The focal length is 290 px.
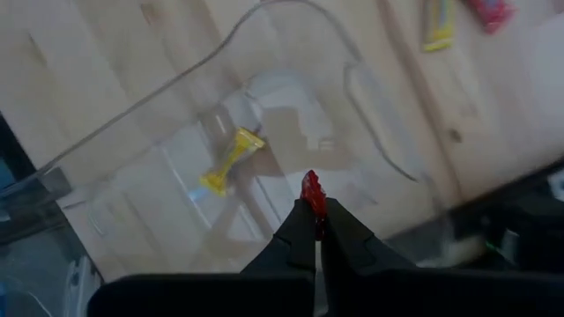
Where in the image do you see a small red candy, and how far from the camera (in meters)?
[313, 191], 0.103 meters

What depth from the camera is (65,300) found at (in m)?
0.24

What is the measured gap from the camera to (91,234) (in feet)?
0.85

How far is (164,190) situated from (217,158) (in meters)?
0.06

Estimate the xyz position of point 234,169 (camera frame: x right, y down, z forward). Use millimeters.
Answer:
(-43, 9, 252)

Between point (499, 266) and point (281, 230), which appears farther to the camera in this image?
point (499, 266)

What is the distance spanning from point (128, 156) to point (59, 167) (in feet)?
0.21

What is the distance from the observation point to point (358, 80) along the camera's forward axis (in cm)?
24.4

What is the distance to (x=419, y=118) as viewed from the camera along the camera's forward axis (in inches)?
9.77

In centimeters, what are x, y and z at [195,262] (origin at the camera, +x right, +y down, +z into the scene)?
(-8.1, 9.5, 26.2)

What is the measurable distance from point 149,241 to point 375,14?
0.28 meters

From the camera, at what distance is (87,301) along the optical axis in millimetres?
244

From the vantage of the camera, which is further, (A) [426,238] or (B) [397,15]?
(A) [426,238]

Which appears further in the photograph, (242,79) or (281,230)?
(242,79)

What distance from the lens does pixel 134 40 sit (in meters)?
0.24

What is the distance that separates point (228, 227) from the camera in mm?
259

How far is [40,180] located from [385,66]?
1.040ft

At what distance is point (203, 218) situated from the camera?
0.844 ft
